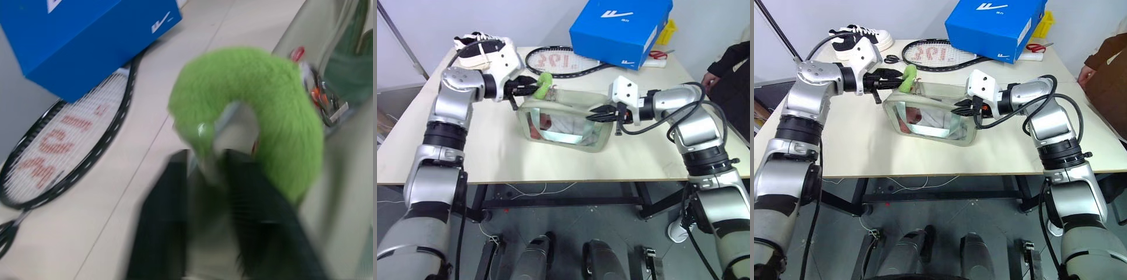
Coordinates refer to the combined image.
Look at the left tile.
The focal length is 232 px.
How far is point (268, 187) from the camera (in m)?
0.069
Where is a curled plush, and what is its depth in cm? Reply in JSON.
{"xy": [274, 116], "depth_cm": 7.6}
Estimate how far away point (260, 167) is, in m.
0.079
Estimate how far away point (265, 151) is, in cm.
8.0
